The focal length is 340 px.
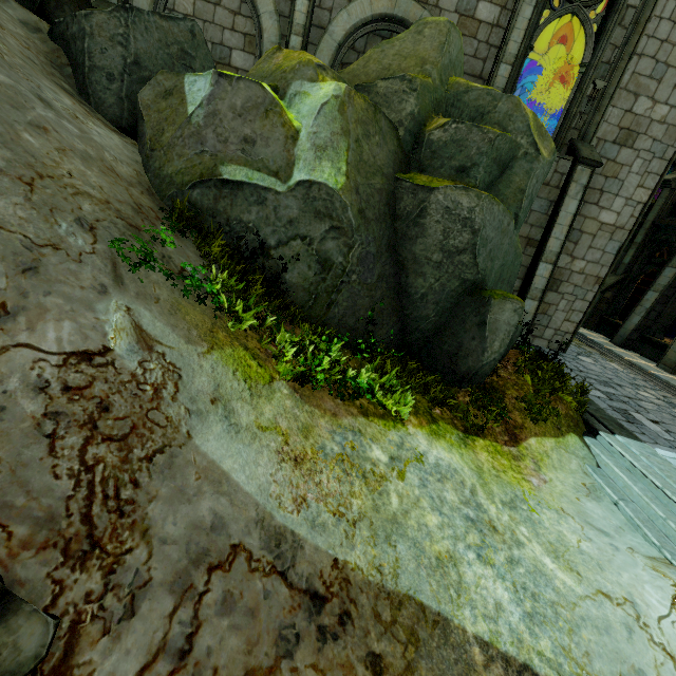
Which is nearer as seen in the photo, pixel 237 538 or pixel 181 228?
pixel 237 538

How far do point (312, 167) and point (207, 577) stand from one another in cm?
603

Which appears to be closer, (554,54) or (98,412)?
(98,412)

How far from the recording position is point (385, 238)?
23.2 ft

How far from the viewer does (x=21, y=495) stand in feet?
8.28

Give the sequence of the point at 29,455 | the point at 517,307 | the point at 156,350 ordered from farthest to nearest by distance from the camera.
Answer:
the point at 517,307, the point at 156,350, the point at 29,455

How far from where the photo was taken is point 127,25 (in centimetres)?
661

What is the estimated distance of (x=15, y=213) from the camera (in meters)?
3.58

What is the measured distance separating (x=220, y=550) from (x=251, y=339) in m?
2.79

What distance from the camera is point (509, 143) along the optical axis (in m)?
7.24

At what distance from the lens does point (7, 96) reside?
426 cm

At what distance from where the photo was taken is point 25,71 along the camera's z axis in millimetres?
5047

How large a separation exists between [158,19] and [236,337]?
24.1 ft

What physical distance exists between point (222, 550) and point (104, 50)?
358 inches

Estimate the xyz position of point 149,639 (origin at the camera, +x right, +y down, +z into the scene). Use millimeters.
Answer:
(-1359, 2173, 2436)

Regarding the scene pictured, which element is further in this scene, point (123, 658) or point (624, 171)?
point (624, 171)

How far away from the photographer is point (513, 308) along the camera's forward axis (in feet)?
24.2

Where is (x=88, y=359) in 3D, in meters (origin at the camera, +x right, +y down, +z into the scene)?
(-2.46, 0.21, 3.33)

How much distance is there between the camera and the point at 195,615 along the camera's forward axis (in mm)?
2660

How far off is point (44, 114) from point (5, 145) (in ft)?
3.87

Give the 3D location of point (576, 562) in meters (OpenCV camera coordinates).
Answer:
(3.43, 3.23, 4.87)

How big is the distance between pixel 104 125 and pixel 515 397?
9926mm

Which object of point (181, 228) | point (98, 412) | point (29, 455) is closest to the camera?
point (29, 455)
